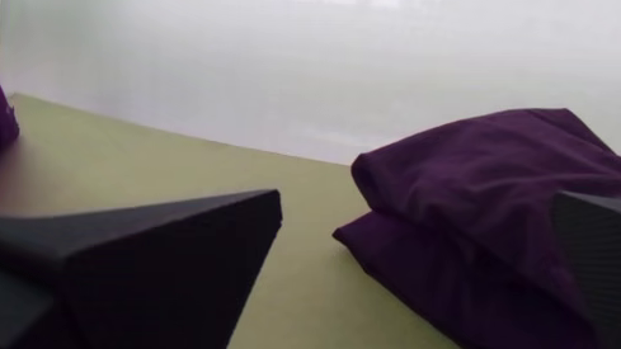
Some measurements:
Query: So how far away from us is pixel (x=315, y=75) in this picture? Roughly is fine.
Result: Roughly 69cm.
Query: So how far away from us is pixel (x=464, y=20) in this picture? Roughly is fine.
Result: Roughly 58cm.
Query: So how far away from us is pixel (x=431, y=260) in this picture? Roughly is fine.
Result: Roughly 30cm.
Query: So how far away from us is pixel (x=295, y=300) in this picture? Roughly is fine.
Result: Roughly 32cm.
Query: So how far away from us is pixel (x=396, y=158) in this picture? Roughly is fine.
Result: Roughly 33cm.
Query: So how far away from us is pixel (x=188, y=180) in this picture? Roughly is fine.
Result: Roughly 51cm.
